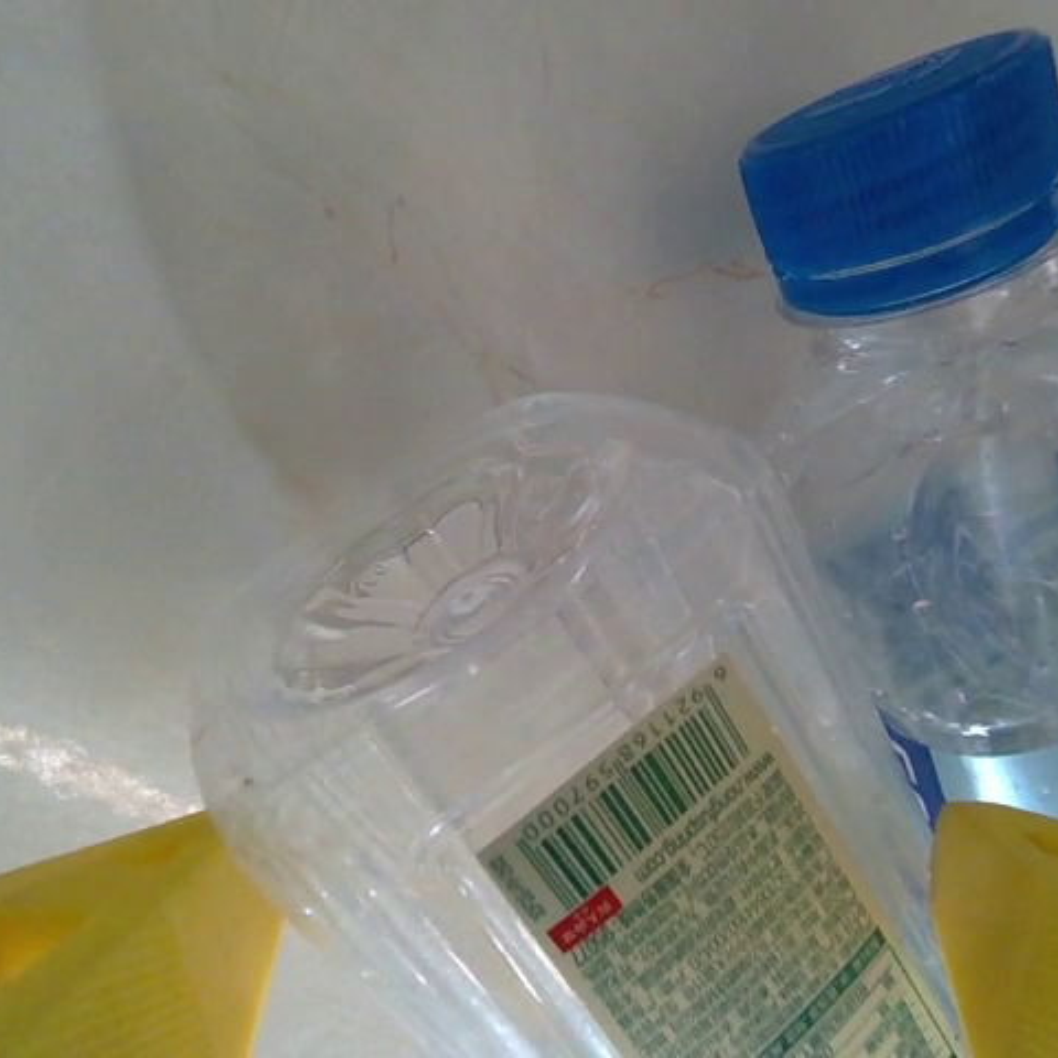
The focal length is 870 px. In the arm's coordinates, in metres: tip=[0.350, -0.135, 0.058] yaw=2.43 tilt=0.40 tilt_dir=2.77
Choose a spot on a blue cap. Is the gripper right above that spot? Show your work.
Blue cap: at (909, 186)
Going straight down, the gripper lands at: (604, 850)
Error right in the picture ≈ 0.028 m
Error up in the picture ≈ 0.067 m
Picture right, in the arm's axes = (cos(yaw), sin(yaw)) = (cos(2.43), sin(2.43)) = (-0.757, 0.653)
Picture up, in the arm's axes = (-sin(yaw), cos(yaw)) = (-0.653, -0.757)
Move = error right × picture right + error up × picture up = 0.028 × (-0.757, 0.653) + 0.067 × (-0.653, -0.757) = (-0.065, -0.032) m
Goal = tip + move = (0.350, -0.135) + (-0.065, -0.032) = (0.285, -0.167) m
Length of the move = √((-0.065)² + (-0.032)²) = 0.072 m
Lined up (within 0.02 m)? 0.072 ≥ 0.02, so no
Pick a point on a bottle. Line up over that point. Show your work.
Bottle: at (1041, 486)
Going straight down, the gripper lands at: (604, 850)
Error right in the picture ≈ 0.047 m
Error up in the picture ≈ 0.037 m
Picture right, in the arm's axes = (cos(yaw), sin(yaw)) = (cos(2.43), sin(2.43)) = (-0.757, 0.653)
Picture up, in the arm's axes = (-sin(yaw), cos(yaw)) = (-0.653, -0.757)
Move = error right × picture right + error up × picture up = 0.047 × (-0.757, 0.653) + 0.037 × (-0.653, -0.757) = (-0.060, 0.003) m
Goal = tip + move = (0.350, -0.135) + (-0.060, 0.003) = (0.290, -0.132) m
Length of the move = √((-0.060)² + 0.003²) = 0.060 m
Lined up before moving (within 0.02 m)? 0.060 ≥ 0.02, so no
